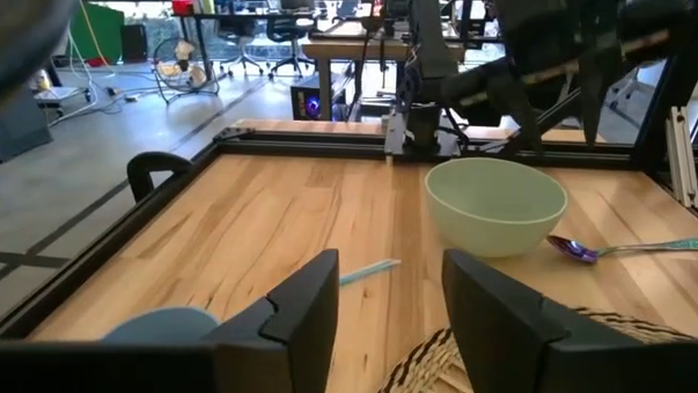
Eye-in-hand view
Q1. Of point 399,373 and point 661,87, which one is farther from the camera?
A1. point 661,87

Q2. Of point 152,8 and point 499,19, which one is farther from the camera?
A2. point 152,8

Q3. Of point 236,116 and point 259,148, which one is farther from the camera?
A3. point 236,116

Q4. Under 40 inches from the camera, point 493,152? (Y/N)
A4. Y.

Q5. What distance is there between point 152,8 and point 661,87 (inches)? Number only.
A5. 207.0

